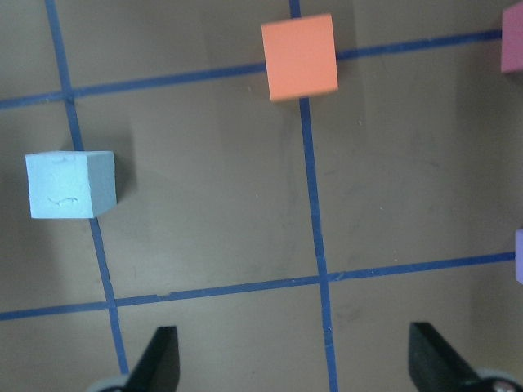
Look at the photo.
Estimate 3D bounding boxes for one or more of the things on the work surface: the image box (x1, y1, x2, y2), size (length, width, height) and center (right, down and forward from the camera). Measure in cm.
- light blue cube: [25, 151, 116, 219]; [6.1, 6.1, 6.0]; [-18.2, -1.5, 37.7] cm

